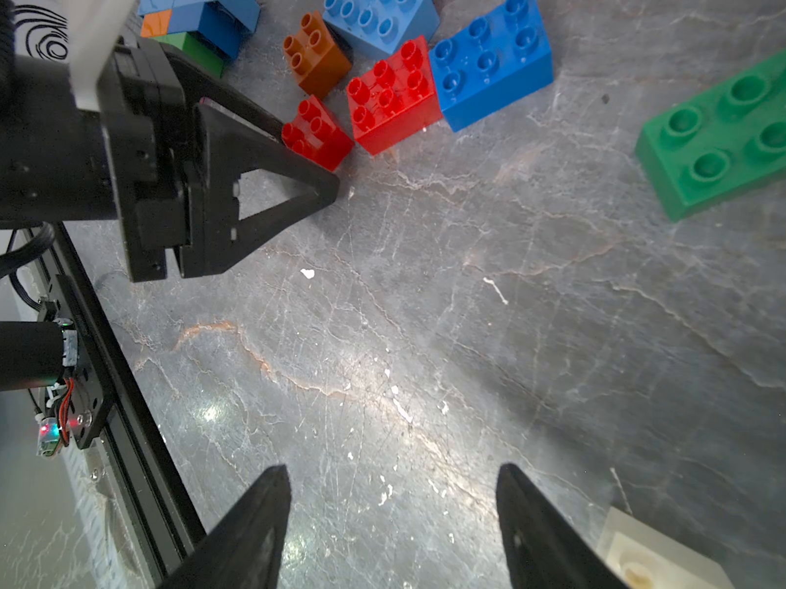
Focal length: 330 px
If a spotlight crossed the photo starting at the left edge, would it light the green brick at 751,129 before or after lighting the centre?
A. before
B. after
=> B
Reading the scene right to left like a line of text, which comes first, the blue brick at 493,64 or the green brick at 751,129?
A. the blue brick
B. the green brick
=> B
